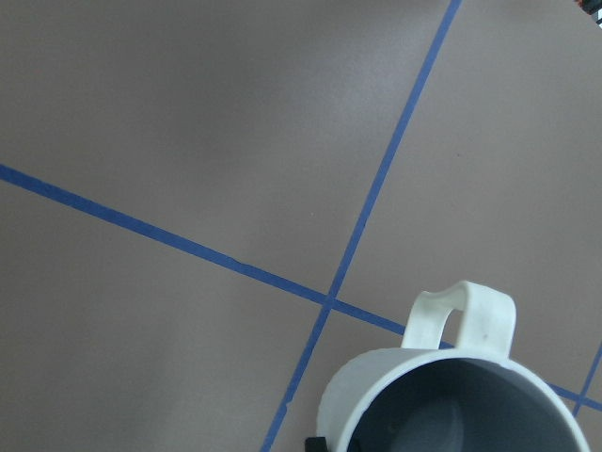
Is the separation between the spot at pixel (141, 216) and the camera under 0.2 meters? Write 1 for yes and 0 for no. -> 0
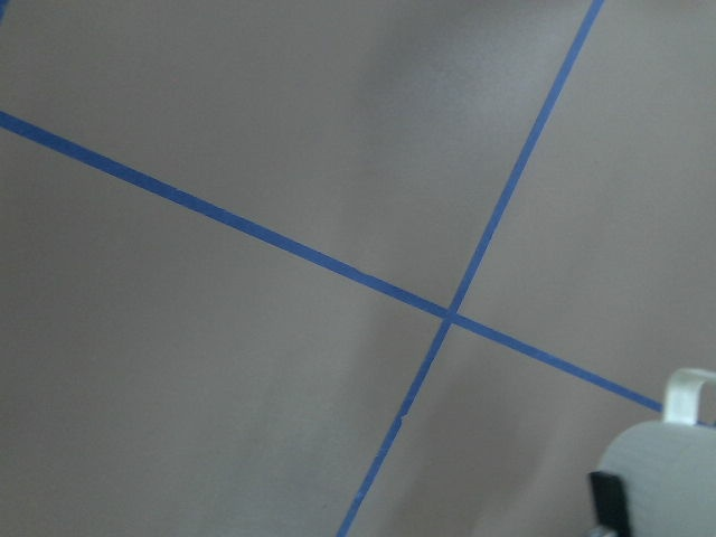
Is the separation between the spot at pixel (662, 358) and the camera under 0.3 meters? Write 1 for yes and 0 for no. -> 0
